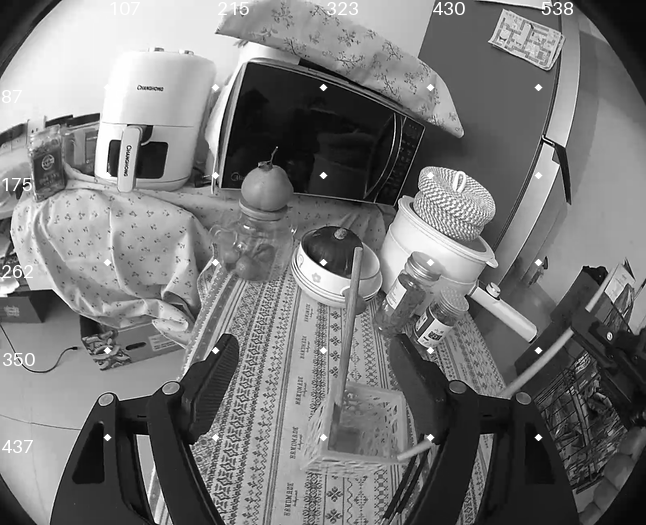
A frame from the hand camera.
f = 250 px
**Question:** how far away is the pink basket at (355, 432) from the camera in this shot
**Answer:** around 25.8 centimetres

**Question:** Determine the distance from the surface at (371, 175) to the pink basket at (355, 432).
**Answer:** around 53.5 centimetres

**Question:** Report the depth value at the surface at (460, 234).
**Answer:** around 37.7 centimetres

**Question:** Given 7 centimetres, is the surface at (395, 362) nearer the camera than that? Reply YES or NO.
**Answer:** NO

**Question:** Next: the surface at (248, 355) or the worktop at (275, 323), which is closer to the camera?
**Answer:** the surface at (248, 355)

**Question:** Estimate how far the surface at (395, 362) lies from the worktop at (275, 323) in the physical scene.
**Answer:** around 29.1 centimetres

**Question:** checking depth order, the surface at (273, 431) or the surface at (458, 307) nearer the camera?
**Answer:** the surface at (273, 431)

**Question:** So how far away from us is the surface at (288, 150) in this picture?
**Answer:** around 43.8 centimetres

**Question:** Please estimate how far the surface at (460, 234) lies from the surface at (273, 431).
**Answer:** around 41.3 centimetres

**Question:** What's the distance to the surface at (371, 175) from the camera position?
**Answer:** around 56.1 centimetres

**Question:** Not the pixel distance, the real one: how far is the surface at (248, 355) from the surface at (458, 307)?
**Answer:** around 32.3 centimetres

